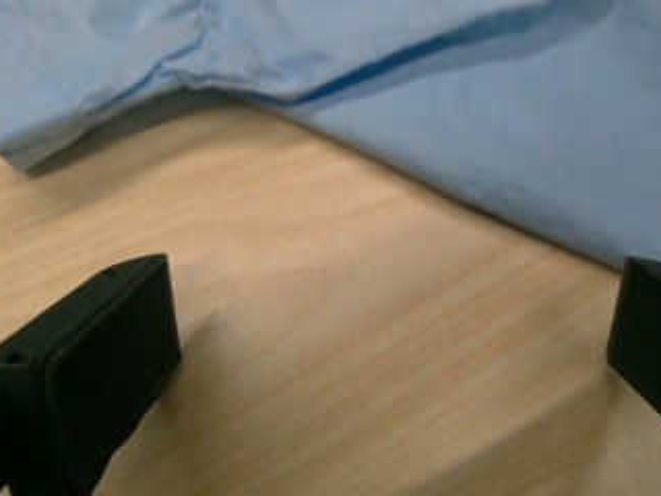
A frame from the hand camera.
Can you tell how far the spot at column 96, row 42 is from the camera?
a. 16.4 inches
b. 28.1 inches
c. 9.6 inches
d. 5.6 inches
d. 5.6 inches
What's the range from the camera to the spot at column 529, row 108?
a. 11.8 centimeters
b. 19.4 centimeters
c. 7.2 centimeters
a. 11.8 centimeters
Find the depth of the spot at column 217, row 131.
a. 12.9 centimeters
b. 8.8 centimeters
a. 12.9 centimeters
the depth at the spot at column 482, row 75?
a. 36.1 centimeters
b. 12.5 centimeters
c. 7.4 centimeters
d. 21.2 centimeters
b. 12.5 centimeters
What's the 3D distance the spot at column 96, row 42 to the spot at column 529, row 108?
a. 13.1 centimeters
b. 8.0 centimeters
a. 13.1 centimeters
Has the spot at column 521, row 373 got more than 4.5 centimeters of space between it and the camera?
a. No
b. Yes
b. Yes
